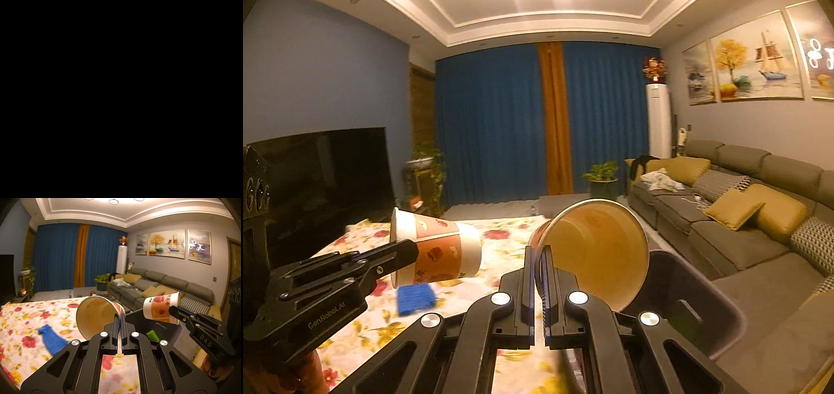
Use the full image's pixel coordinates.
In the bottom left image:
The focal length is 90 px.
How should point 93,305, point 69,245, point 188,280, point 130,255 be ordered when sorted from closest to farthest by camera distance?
point 93,305 → point 188,280 → point 69,245 → point 130,255

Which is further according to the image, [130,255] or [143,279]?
[130,255]

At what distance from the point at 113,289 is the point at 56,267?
201.7cm

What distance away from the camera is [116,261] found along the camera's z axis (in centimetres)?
337.8

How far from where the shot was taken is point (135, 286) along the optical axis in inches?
93.58

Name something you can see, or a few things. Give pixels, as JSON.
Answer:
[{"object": "floral worktop", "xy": [30, 318]}]

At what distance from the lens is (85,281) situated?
119.52 inches

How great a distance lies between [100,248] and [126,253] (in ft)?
3.252

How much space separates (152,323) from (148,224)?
2915mm

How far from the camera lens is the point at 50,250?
207.0cm

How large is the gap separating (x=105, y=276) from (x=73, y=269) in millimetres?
1831

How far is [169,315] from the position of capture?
15.1 cm

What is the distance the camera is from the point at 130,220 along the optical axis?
232.0 cm

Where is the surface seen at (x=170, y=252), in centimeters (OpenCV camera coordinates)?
(128.4, -103.7, 185.6)

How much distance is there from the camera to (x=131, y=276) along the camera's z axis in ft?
8.873

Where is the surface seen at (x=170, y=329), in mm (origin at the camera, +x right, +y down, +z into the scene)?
(234, 164, 351)

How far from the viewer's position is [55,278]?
246.7 cm

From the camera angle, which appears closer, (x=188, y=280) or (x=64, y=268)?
(x=188, y=280)
